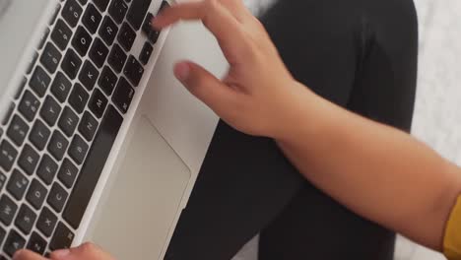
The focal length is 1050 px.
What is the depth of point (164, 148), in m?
0.837
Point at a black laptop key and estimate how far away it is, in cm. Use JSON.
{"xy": [93, 166], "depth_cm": 77.1}
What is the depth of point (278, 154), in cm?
90.2
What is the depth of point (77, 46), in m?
0.756
